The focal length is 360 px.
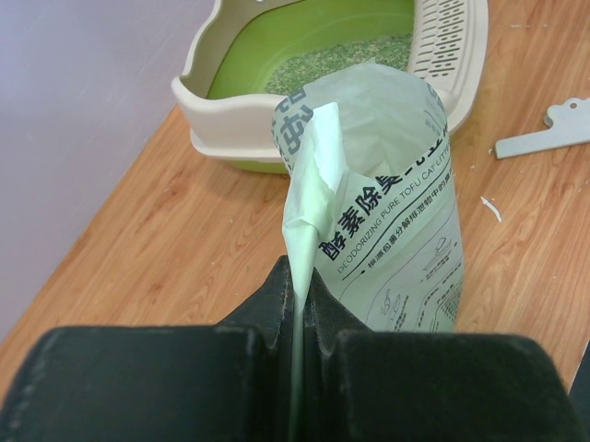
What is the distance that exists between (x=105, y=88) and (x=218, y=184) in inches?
10.31

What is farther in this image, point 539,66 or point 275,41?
point 275,41

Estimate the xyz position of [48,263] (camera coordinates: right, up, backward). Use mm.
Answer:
(-440, -69, -620)

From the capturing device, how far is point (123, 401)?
30mm

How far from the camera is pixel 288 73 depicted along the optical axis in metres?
0.585

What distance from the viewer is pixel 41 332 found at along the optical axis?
1.884 feet

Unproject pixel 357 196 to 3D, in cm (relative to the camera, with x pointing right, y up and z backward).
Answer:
(2.3, 1.1, -14.5)

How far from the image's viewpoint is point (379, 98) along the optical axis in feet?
0.654

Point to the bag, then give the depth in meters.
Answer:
(388, 221), 0.163 meters

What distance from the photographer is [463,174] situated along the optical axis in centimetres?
39.7

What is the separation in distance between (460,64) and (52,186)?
0.618 metres

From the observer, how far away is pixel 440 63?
0.360 metres

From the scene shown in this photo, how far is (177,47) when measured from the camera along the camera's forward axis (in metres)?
0.666

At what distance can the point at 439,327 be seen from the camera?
251 mm

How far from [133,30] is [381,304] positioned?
0.635 metres

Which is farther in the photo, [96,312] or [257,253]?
[96,312]

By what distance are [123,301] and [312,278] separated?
497mm

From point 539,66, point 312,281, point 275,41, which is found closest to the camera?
point 312,281
